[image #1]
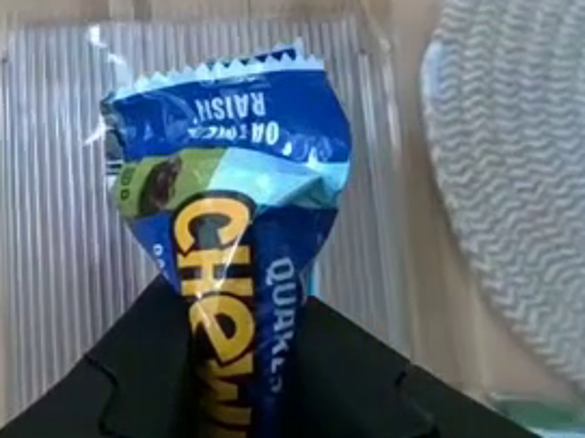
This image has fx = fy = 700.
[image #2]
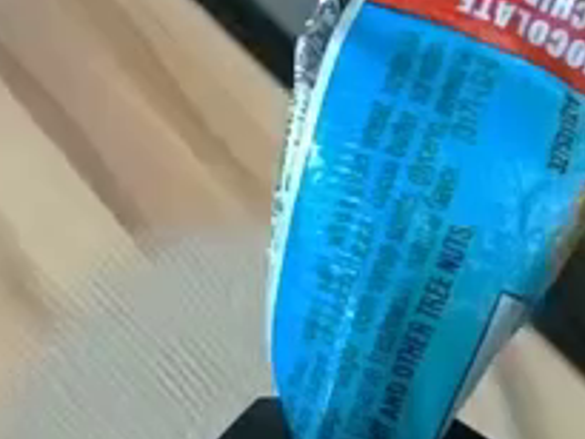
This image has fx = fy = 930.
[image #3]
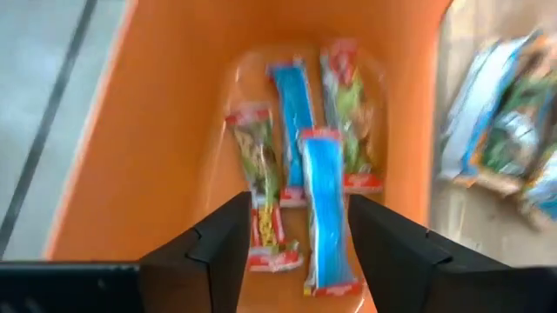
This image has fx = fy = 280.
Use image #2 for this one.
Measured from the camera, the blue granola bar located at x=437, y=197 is 8.4 cm away.
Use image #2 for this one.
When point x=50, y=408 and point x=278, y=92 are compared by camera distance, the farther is point x=278, y=92.
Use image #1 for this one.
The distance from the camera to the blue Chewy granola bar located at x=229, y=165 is 9.7 cm.
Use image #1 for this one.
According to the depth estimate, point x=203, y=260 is 9.2 cm from the camera.
